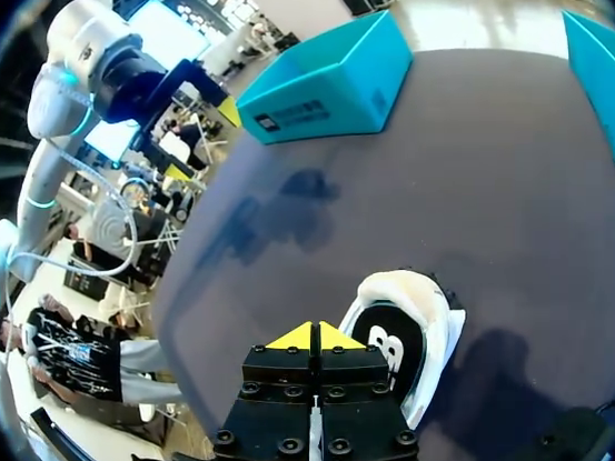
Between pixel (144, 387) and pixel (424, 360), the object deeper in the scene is pixel (144, 387).
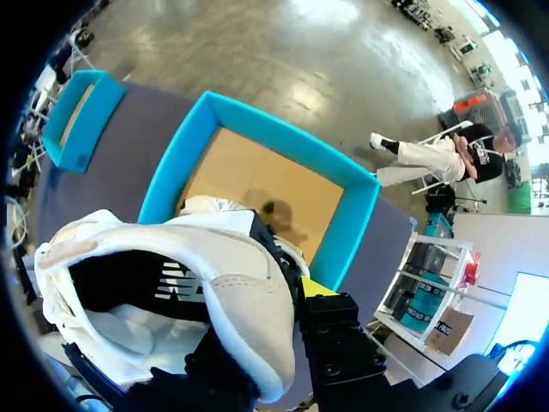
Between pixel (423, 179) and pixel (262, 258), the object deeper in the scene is pixel (423, 179).
